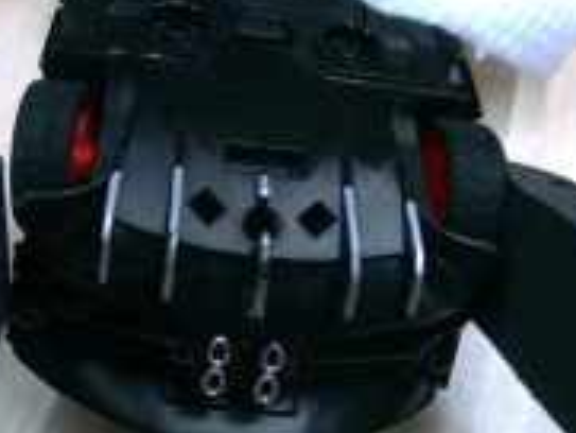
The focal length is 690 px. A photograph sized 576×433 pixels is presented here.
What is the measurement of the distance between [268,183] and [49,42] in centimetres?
3.5

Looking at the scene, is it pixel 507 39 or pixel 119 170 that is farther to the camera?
pixel 507 39

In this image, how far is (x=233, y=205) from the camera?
7.8 cm

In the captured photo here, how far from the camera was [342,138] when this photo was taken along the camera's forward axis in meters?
0.085

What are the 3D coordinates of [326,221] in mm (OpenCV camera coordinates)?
(4, 0, 80)

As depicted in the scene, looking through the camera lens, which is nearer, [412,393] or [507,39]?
[412,393]

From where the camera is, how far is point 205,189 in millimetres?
78

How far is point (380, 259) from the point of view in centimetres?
7.9

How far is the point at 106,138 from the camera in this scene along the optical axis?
0.078 meters

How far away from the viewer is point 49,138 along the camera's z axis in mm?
78

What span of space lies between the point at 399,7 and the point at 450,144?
0.084ft

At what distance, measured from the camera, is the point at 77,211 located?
75mm

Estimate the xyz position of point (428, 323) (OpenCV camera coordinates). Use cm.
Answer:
(1.6, 1.2, 8.4)

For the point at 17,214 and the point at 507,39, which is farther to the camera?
the point at 507,39

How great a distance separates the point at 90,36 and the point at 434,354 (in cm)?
6.0

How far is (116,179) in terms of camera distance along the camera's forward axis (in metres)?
0.075

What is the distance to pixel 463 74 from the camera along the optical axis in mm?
96

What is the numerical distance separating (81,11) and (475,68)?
96mm

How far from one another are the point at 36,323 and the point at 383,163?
1.83 inches

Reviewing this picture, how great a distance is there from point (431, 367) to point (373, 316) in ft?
0.055

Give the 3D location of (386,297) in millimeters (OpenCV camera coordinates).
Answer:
(11, 9, 81)
